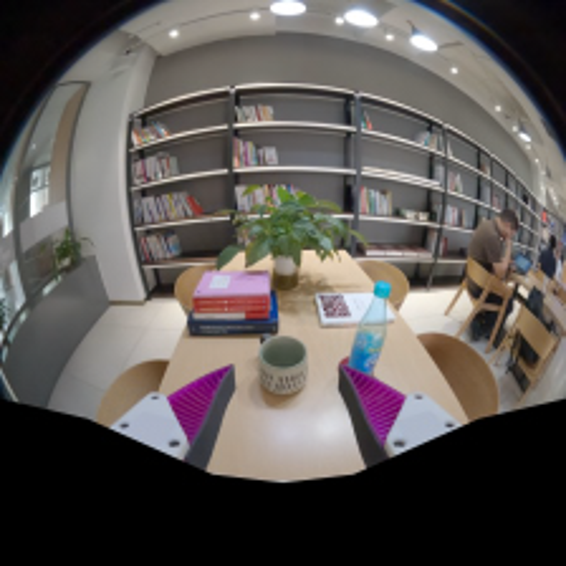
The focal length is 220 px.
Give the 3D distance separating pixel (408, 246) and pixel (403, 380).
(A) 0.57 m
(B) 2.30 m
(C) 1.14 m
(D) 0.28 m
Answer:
(B)
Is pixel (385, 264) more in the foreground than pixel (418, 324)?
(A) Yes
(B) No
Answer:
(A)
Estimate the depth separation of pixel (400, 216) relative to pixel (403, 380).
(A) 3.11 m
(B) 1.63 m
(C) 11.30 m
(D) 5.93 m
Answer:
(B)
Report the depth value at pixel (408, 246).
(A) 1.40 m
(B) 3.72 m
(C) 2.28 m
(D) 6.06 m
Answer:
(C)
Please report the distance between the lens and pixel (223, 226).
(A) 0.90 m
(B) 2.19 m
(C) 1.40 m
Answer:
(B)
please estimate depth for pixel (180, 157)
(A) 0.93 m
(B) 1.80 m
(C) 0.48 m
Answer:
(B)
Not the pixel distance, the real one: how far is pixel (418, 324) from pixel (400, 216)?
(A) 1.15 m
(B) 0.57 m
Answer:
(A)
